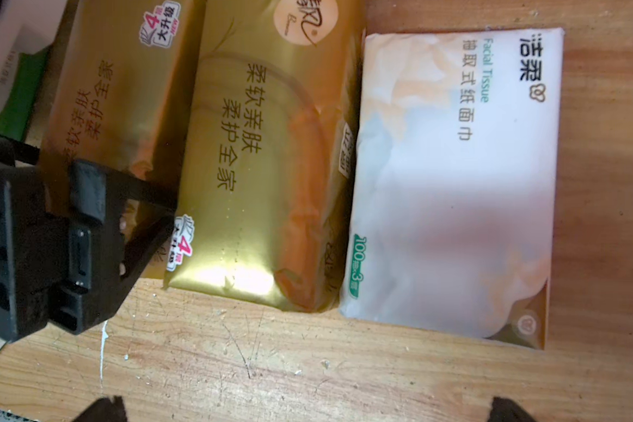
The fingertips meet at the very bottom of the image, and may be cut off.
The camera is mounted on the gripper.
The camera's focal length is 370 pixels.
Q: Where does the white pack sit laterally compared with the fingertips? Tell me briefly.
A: Roughly 6.3 cm to the right for the white pack.
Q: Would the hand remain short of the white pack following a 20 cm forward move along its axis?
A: no
